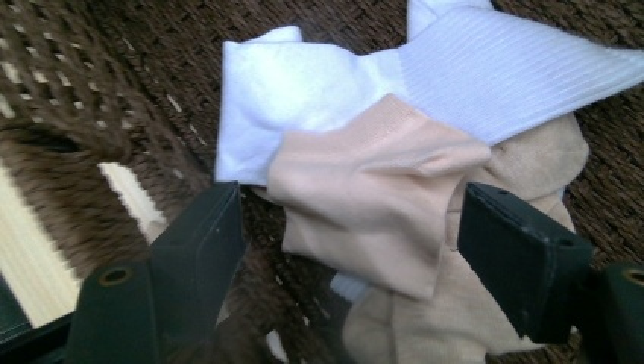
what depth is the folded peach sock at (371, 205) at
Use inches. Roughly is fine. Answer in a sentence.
The folded peach sock at (371, 205) sits 6 in from the camera.
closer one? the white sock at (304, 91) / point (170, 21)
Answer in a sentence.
Weighing the white sock at (304, 91) against point (170, 21) for camera distance, the nearer is the white sock at (304, 91).
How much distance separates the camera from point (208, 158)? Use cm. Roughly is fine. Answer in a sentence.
The estimated depth of point (208, 158) from the camera is 20 cm.
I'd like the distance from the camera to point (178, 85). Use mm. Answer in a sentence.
The distance from the camera to point (178, 85) is 206 mm.
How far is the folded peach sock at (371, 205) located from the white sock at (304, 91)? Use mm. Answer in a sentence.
A string stretched from the folded peach sock at (371, 205) to the white sock at (304, 91) would measure 70 mm.
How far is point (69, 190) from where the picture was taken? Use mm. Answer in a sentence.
Measured from the camera, point (69, 190) is 98 mm away.
